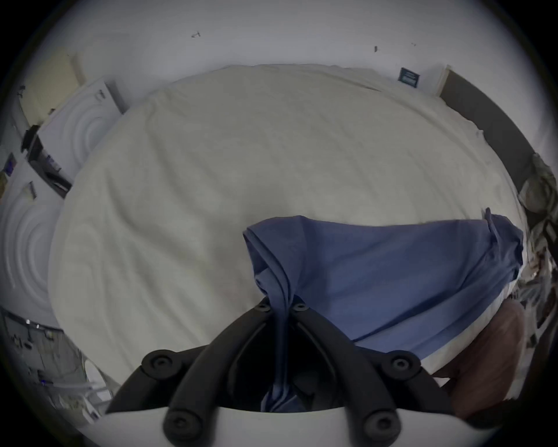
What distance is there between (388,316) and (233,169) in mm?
283

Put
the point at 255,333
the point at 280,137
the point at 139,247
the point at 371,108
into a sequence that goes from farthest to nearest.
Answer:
the point at 371,108
the point at 280,137
the point at 139,247
the point at 255,333

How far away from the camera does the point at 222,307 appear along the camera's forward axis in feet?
0.493

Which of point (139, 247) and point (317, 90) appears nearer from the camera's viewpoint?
point (139, 247)

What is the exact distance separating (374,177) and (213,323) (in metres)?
0.266

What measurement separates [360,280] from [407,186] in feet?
0.505

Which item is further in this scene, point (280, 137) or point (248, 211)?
point (280, 137)

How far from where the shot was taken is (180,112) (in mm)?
356

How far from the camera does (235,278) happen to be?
16.2 cm

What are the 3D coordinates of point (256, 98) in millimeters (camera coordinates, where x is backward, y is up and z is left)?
(-326, 306, 56)

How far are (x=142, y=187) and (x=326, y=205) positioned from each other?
0.315m

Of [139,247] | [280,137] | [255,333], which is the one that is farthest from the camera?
[280,137]

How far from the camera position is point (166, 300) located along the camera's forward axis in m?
0.154

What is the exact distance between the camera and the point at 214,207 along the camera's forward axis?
19.8 cm

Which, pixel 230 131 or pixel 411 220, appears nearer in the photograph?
pixel 411 220

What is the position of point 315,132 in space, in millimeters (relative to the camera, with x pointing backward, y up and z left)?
(-243, 151, -60)

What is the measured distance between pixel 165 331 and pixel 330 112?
44.5 cm

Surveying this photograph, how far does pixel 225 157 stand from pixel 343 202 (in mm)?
184

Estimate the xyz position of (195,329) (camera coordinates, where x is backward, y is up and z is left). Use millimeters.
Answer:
(-141, -114, 91)

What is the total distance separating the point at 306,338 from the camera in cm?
6.4

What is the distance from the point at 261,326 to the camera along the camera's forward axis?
0.071 metres

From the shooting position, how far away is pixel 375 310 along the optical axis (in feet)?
0.507

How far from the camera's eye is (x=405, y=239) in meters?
0.178
